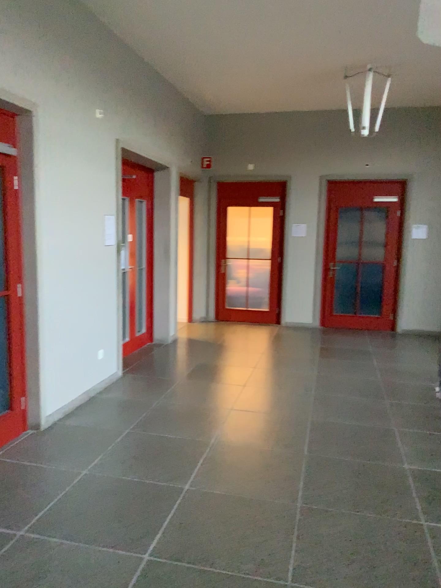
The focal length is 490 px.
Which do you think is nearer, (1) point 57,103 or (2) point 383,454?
(2) point 383,454

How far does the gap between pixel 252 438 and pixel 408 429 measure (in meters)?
1.31

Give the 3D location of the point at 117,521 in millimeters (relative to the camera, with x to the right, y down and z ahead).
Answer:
(-553, 1262, 2633)

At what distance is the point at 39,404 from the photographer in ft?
12.5

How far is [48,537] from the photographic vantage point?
249 centimetres

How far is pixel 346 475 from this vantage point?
3215 millimetres

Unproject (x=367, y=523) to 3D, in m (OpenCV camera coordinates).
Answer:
(0.82, 1.30, 2.69)

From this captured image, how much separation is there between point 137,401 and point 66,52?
305 cm

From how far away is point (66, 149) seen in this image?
407 cm

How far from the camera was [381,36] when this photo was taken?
457 centimetres

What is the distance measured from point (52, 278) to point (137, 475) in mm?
1752

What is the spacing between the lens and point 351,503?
114 inches

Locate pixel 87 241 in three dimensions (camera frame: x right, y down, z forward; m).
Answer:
(-1.24, -0.43, 4.56)

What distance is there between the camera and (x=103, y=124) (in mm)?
4691

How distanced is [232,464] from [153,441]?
663mm

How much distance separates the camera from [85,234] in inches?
177

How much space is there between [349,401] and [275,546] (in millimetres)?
2298

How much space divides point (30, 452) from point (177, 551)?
1481 millimetres

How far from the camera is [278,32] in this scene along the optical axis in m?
4.62
